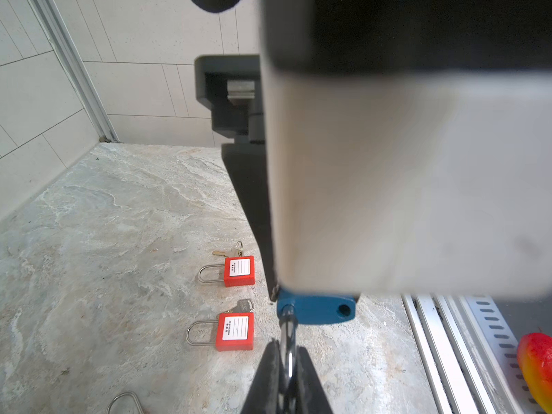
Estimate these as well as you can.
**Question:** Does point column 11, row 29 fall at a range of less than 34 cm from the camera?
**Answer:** no

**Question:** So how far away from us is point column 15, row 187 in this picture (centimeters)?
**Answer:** It's about 50.1 cm away.

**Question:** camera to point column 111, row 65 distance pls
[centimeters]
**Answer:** It's about 61.5 cm away.

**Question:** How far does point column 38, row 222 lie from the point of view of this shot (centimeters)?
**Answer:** About 45.4 cm.

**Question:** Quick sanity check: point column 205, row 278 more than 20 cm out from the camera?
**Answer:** yes

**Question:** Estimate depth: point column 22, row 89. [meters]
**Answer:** I'd say 0.513 m.

